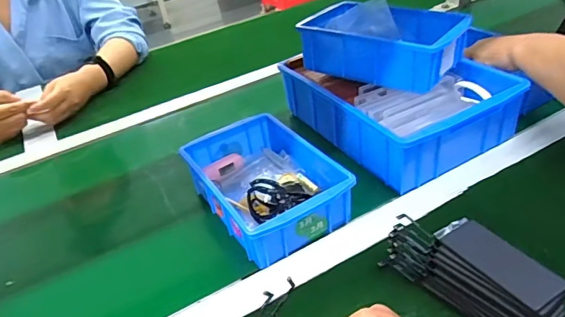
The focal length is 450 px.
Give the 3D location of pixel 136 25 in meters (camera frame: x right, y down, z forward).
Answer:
(-0.324, -0.296, 1.008)

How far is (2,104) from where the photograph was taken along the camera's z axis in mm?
752

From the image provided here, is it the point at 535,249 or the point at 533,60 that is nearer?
the point at 535,249

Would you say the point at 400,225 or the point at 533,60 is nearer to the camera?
the point at 400,225

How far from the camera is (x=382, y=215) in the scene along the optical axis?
47.5 cm

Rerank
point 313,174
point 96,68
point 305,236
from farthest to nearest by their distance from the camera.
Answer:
point 96,68, point 313,174, point 305,236

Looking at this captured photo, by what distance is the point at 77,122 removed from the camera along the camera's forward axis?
0.810 metres

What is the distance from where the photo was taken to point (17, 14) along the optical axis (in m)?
0.959

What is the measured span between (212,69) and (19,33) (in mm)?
430

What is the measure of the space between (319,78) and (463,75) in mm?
199

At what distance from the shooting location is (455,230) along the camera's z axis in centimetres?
42.0

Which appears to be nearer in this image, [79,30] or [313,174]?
[313,174]

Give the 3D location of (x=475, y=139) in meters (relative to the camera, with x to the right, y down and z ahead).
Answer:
(0.243, -0.024, 0.571)

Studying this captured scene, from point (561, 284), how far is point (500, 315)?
0.172 feet

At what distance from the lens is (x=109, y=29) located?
974 mm

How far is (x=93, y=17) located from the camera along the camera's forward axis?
1008 millimetres

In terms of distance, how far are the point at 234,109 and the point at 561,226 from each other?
1.701 feet

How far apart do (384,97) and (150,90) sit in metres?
0.509

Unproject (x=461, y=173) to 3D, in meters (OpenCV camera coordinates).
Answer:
(0.237, 0.021, 0.600)

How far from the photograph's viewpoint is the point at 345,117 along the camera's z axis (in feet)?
1.941

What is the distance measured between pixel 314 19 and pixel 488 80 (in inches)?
9.62

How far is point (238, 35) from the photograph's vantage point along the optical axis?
41.60 inches

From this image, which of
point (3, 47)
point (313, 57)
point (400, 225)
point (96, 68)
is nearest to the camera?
point (400, 225)
